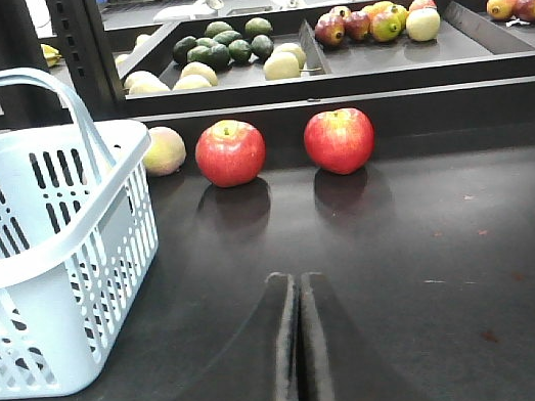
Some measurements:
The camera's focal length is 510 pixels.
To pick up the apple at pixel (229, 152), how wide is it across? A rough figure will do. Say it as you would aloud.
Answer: Ninety-six millimetres
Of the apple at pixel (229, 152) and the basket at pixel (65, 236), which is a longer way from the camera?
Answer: The apple
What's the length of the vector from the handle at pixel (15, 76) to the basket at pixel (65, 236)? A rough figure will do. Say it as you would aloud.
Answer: One hundred thirty-four millimetres
